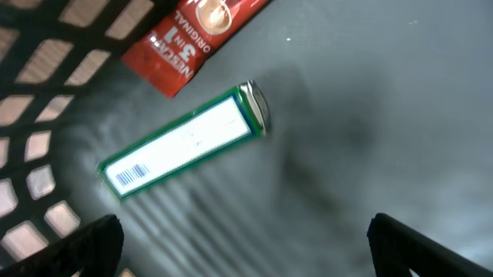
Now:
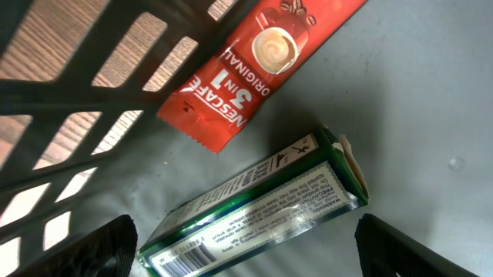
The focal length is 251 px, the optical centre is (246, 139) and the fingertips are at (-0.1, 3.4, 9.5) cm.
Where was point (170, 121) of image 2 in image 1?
[132, 66]
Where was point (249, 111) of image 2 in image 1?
[194, 64]
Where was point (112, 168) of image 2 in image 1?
[86, 102]
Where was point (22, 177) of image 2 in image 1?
[9, 83]
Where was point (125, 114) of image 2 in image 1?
[94, 52]
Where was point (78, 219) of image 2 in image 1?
[57, 142]
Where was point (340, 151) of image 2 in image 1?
[245, 91]
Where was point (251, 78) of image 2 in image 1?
[195, 36]
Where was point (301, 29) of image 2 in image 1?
[234, 1]
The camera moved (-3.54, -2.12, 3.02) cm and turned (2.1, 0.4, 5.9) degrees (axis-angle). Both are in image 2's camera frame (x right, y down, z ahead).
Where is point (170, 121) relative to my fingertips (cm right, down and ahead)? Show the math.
Same point in image 1: (132, 66)
Lens distortion: small
Without the rotation = (132, 66) rotated by (-2.1, -0.4, -5.9) degrees = (125, 88)
Shift in x = 125 - 170 = -45 px
Pixels from centre = 125 - 246 = -121 px
Depth = (focal length × move right - pixels from centre × move ahead) / shift = (251 × (-3.54) - (-121) × 3.02) / (-45) = (-888.54 - (-365.42)) / (-45) = -523.12 / (-45) = 11.6 cm
Right of the camera = (x - centre x) × depth / focal length = (170 - 246) × 11.6 / 251 = -3.5 cm
Down from the camera = (y - centre y) × depth / focal length = (121 - 139) × 11.6 / 251 = -0.8 cm
Offset = (right, down, depth) - fingertips = (-3.5, -0.8, 11.6) - (-0.1, 3.4, 9.5) = (-3.4, -4.2, 2.1) cm
Between the fingers? no
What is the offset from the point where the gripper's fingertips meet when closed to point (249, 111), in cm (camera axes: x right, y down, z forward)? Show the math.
Same point in image 1: (194, 64)
Lens distortion: small
Without the rotation = (194, 64) rotated by (-2.1, -0.4, -5.9) degrees = (186, 80)
Shift in x = 186 - 249 = -63 px
Pixels from centre = 186 - 246 = -60 px
Depth = (focal length × move right - pixels from centre × move ahead) / shift = (251 × (-3.54) - (-60) × 3.02) / (-63) = (-888.54 - (-181.2)) / (-63) = -707.34 / (-63) = 11.2 cm
Right of the camera = (x - centre x) × depth / focal length = (249 - 246) × 11.2 / 251 = 0.1 cm
Down from the camera = (y - centre y) × depth / focal length = (111 - 139) × 11.2 / 251 = -1.2 cm
Offset = (right, down, depth) - fingertips = (0.1, -1.2, 11.2) - (-0.1, 3.4, 9.5) = (0.2, -4.6, 1.7) cm
Between the fingers? no
